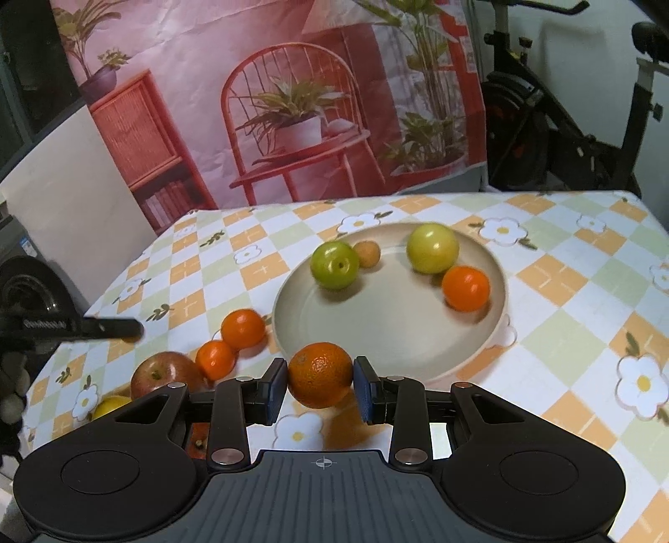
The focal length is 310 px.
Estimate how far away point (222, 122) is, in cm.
75.0
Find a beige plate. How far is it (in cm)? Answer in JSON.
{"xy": [389, 330], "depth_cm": 24.5}
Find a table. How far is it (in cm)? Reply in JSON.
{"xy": [586, 301], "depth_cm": 19.4}
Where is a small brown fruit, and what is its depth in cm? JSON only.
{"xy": [367, 254], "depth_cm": 29.7}
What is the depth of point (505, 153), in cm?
101.6
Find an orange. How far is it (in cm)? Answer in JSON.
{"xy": [320, 374], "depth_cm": 13.8}
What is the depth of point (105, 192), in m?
0.965
